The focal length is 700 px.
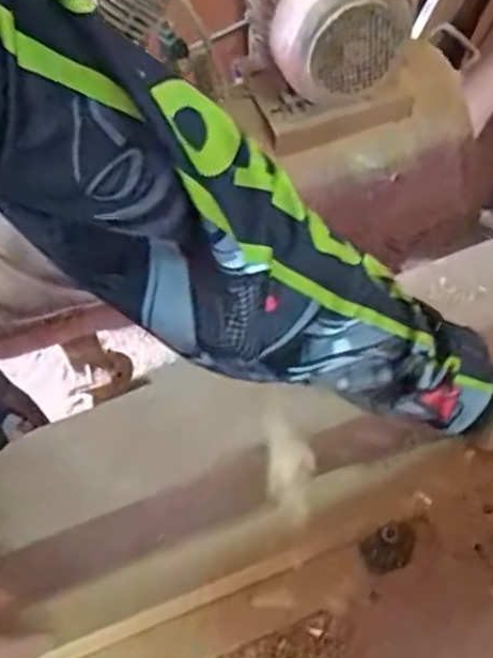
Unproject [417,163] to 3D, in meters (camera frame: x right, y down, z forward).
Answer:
(0.305, -0.295, 1.239)

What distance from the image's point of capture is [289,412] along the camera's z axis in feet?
2.01

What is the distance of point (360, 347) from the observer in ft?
1.43

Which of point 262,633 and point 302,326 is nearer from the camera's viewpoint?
point 302,326

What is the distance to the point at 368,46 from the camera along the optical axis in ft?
3.13

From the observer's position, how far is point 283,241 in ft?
1.31

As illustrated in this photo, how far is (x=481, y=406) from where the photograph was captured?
18.78 inches

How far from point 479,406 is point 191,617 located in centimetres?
24.5

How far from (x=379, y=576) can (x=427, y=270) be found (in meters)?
0.29

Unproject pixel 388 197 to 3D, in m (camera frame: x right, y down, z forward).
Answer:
(0.260, -0.240, 1.273)

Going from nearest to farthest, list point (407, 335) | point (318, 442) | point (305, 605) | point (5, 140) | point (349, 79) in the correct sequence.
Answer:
1. point (5, 140)
2. point (407, 335)
3. point (305, 605)
4. point (318, 442)
5. point (349, 79)

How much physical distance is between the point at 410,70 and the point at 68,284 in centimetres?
65.3

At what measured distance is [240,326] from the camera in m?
0.38

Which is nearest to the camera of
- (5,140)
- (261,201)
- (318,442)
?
(5,140)

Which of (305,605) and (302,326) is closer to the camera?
(302,326)

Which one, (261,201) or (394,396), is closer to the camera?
(261,201)

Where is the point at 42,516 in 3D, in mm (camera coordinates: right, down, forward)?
(-164, 151, 577)

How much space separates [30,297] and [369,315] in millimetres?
781

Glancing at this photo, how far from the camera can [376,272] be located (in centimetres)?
44.4

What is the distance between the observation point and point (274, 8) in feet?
3.28

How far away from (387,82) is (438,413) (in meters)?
0.72

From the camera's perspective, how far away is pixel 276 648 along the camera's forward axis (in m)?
0.48

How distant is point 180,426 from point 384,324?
0.853ft
